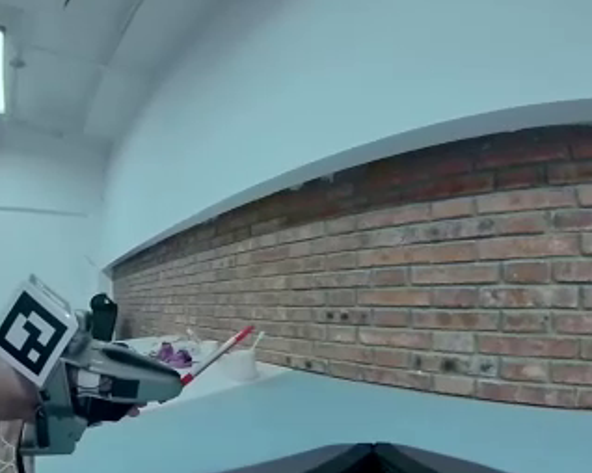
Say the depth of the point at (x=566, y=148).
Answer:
46.1cm
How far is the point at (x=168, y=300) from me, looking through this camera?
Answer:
188.9cm
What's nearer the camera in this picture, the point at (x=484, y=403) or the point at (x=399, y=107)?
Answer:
the point at (x=484, y=403)
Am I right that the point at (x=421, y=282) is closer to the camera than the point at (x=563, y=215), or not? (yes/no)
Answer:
no
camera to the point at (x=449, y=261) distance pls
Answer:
62.4cm
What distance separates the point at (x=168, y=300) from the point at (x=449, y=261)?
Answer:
180.9cm
